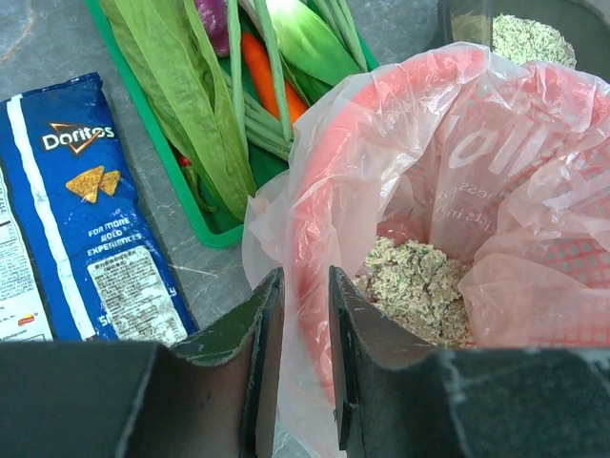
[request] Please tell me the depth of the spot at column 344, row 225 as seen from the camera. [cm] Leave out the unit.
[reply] 21.2
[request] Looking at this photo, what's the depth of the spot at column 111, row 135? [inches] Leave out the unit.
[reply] 13.8
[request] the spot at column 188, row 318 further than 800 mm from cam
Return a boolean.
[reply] False
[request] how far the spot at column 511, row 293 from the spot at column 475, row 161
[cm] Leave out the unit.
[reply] 11.3
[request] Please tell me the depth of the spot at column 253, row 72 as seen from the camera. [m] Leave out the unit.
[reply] 0.401
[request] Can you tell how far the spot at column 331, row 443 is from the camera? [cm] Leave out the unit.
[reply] 15.8
